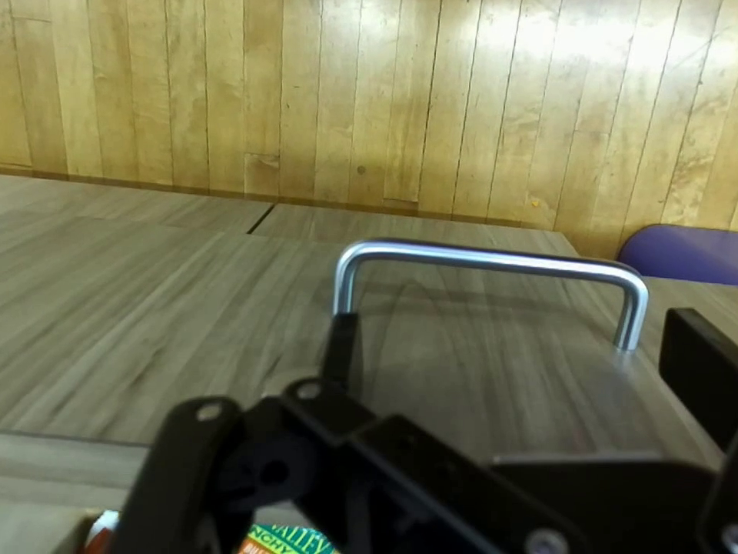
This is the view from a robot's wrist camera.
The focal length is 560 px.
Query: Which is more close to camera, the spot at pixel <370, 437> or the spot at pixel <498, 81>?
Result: The spot at pixel <370, 437>
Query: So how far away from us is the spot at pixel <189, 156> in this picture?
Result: 93.6 centimeters
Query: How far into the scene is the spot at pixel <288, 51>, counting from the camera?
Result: 86.2 centimeters
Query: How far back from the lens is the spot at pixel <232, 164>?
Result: 93.5 centimeters
